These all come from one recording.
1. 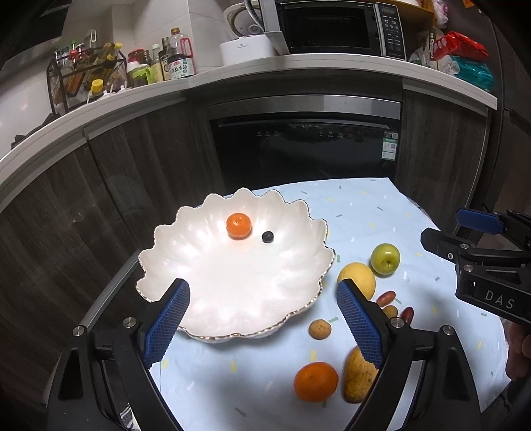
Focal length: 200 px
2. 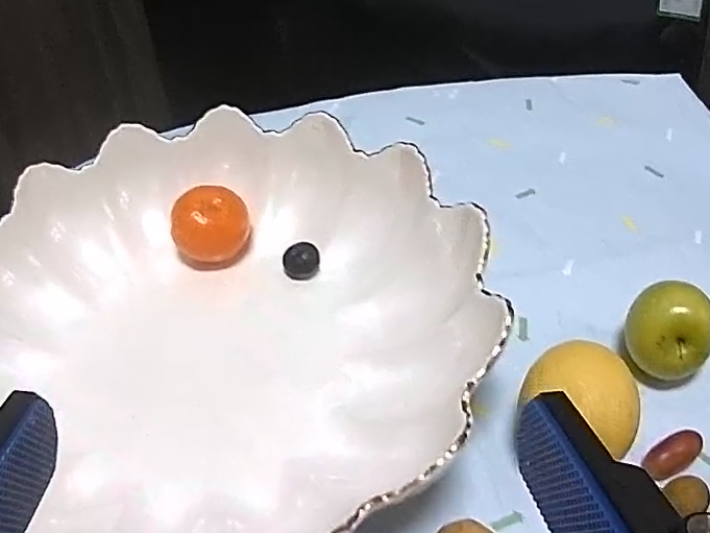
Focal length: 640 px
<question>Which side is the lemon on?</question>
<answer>Right.</answer>
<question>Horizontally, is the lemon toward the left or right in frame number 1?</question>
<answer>Right.</answer>
